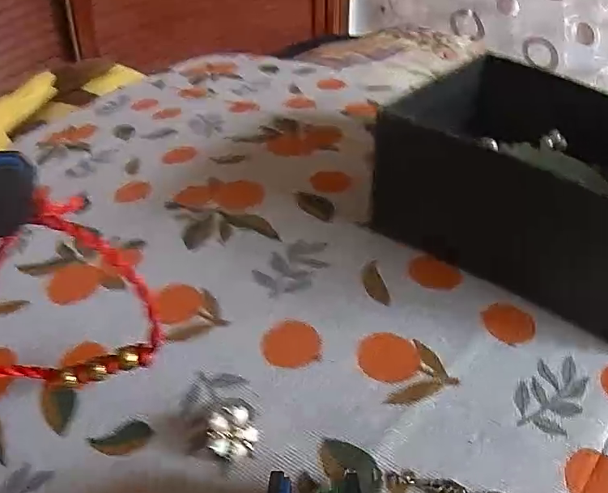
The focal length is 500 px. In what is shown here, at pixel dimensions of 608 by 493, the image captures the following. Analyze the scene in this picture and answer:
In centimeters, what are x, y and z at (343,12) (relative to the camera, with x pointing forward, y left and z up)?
(221.9, -17.9, 114.7)

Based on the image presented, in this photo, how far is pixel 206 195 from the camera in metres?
0.245

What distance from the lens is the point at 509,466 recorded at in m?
0.127

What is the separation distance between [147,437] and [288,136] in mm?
199

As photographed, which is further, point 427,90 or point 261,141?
point 261,141

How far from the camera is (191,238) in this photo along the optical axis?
0.217 metres

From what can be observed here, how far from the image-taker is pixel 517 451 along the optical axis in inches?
5.17

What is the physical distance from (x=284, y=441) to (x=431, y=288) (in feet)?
0.278

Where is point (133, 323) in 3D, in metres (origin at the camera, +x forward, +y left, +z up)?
(0.179, 0.064, -0.027)

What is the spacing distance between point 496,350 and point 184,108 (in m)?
0.269

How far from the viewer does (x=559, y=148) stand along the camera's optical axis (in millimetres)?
249

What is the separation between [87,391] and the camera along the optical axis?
0.507ft

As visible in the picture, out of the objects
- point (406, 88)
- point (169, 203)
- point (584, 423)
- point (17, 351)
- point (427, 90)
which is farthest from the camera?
point (406, 88)

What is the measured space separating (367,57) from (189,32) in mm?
411

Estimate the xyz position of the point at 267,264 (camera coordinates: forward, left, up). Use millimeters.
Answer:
(201, 15, -7)

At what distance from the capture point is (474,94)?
0.834 ft

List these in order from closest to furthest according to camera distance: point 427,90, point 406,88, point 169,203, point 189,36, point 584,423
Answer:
point 584,423
point 427,90
point 169,203
point 406,88
point 189,36

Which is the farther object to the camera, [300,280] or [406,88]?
[406,88]

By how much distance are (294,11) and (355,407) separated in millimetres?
1270

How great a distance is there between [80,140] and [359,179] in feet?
0.646

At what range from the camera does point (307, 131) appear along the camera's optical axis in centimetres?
29.8

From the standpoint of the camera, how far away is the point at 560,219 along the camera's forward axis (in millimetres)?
154
